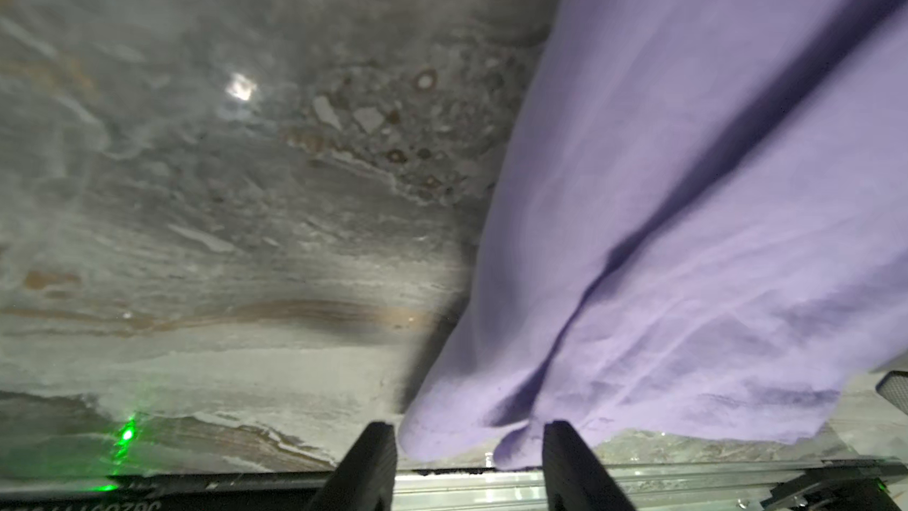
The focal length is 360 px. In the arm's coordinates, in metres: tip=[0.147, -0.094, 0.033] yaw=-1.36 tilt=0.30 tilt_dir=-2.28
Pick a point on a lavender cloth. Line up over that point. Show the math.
Lavender cloth: at (615, 354)
Where the gripper would land: (459, 380)
Error right in the image: about 0.050 m
Error up in the image: about 0.000 m
Image right, in the arm's axes = (cos(yaw), sin(yaw)) = (cos(-1.36), sin(-1.36)) = (0.209, -0.978)
Image up, in the arm's axes = (-sin(yaw), cos(yaw)) = (0.978, 0.209)
Move = error right * image right + error up * image up = 0.050 * (0.209, -0.978) + 0.000 * (0.978, 0.209) = (0.010, -0.049) m
New position = tip + move = (0.147, -0.094) + (0.010, -0.049) = (0.157, -0.143) m
Length of the move = sqrt(0.010^2 + (-0.049)^2) = 0.050 m
Lined up to begin with (within 0.02 m)? 0.050 >= 0.02, so no
